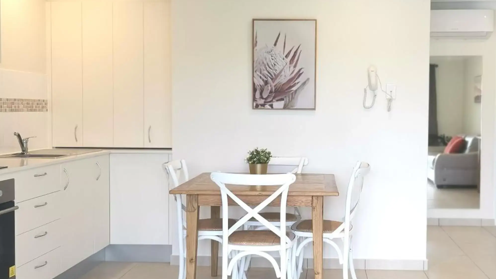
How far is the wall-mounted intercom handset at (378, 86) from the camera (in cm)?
381.4
